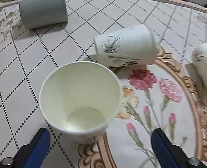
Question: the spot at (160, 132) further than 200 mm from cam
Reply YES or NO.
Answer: NO

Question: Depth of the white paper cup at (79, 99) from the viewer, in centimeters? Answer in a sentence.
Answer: The camera sees the white paper cup at (79, 99) at a depth of 20.0 cm.

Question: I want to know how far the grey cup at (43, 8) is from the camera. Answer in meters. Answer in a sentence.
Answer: The grey cup at (43, 8) appears at a camera distance of 0.271 m.

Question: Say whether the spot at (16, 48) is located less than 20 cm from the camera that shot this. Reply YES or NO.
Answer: NO

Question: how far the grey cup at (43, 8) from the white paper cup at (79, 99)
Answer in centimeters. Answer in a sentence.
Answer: A string stretched from the grey cup at (43, 8) to the white paper cup at (79, 99) would measure 21.4 cm.

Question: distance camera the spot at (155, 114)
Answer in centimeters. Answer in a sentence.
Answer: The distance from the camera to the spot at (155, 114) is 21.6 cm.

